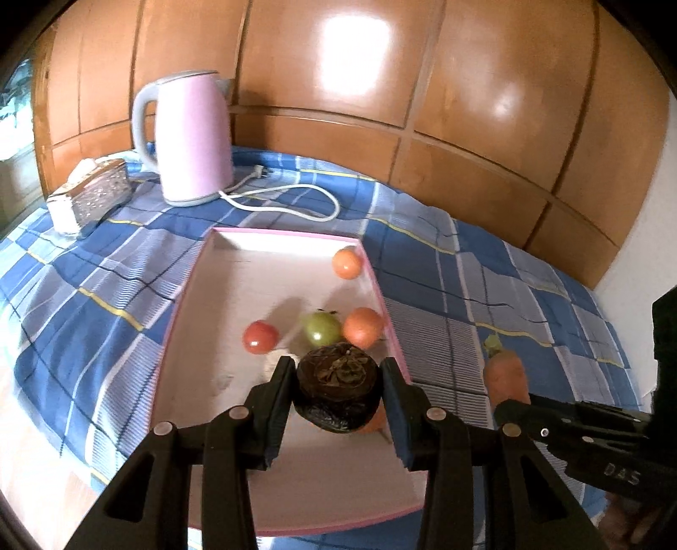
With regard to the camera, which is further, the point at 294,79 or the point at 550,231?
the point at 550,231

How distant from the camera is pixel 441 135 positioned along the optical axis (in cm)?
42.1

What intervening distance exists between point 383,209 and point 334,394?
429 mm

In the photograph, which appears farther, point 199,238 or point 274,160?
point 274,160

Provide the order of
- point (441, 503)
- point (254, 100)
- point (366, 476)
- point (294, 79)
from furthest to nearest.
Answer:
point (254, 100) > point (294, 79) > point (366, 476) > point (441, 503)

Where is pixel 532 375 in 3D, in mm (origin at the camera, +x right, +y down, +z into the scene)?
(251, 102, 250)

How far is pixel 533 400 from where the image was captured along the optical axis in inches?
5.09

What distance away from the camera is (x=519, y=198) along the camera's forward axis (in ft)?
1.508

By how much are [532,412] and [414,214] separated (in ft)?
1.306

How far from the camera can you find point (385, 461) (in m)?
0.162

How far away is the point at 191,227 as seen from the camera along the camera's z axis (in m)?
0.334

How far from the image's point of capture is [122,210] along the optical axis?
363mm

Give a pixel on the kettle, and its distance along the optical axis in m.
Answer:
[191,140], 0.314 m

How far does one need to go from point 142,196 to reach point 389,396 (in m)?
0.584

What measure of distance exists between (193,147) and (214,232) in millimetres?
189

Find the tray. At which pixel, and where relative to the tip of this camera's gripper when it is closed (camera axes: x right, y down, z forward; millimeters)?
(186, 296), offset (-136, -33, 80)

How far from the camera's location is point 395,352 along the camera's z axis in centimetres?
21.0

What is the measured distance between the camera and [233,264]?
0.934 ft

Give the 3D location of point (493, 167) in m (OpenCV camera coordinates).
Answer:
(0.340, -0.274, 0.435)
